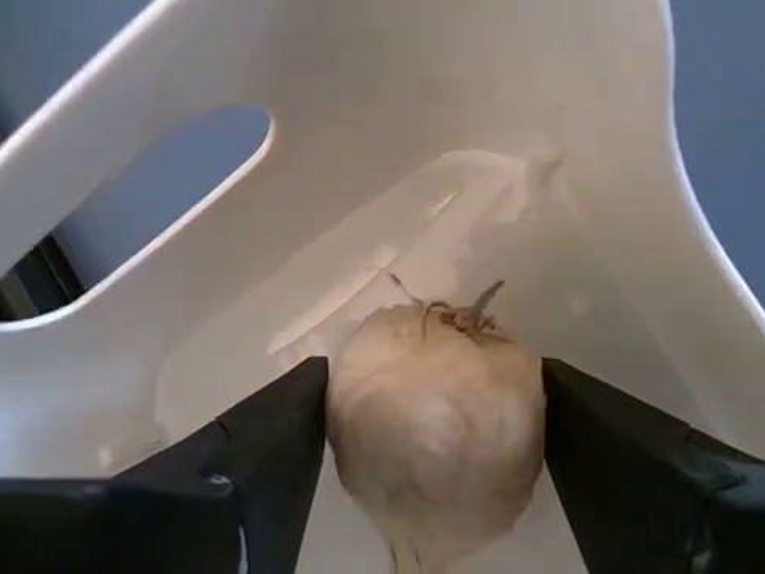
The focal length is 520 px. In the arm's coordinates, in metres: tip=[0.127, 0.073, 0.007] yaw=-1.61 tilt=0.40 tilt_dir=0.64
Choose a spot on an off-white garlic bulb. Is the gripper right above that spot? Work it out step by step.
Off-white garlic bulb: pixel (437, 418)
Spot straight below the gripper: (417, 382)
Error right in the picture ≈ 0.007 m
Error up in the picture ≈ -0.002 m
Picture right, in the arm's axes = (cos(yaw), sin(yaw)) = (cos(-1.61), sin(-1.61)) = (-0.039, -0.999)
Picture up, in the arm's axes = (-sin(yaw), cos(yaw)) = (0.999, -0.039)
Move = error right * picture right + error up * picture up = 0.007 * (-0.039, -0.999) + (-0.002) * (0.999, -0.039) = (-0.002, -0.007) m
Target = tip + move = (0.127, 0.073) + (-0.002, -0.007) = (0.125, 0.066) m
Distance to move = sqrt((-0.002)^2 + (-0.007)^2) = 0.007 m
Lined up (within 0.02 m)? 0.007 < 0.02, so yes
